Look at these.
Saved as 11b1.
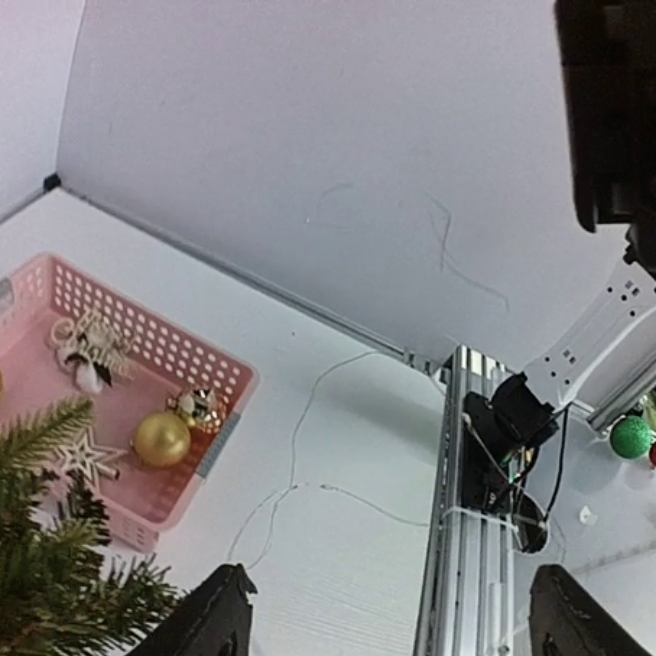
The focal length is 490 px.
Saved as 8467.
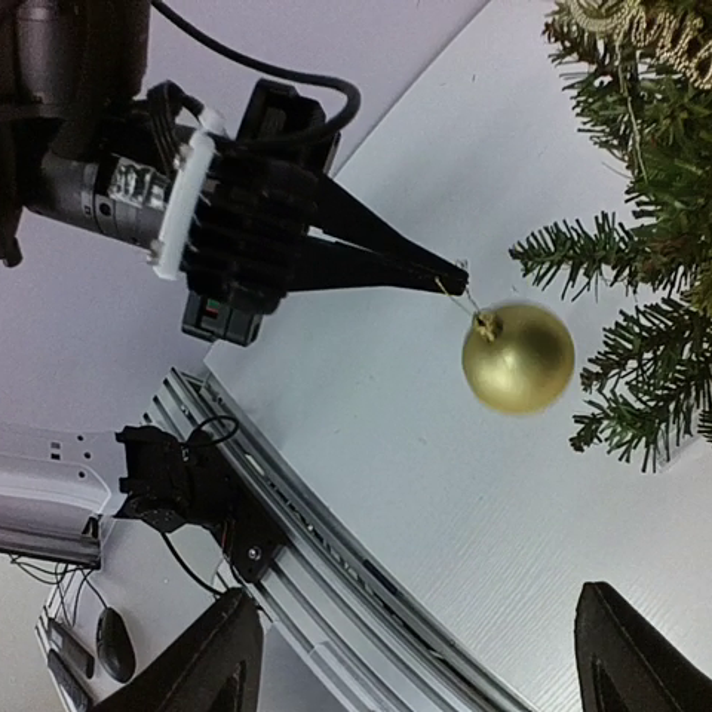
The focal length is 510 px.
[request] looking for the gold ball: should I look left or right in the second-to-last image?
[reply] left
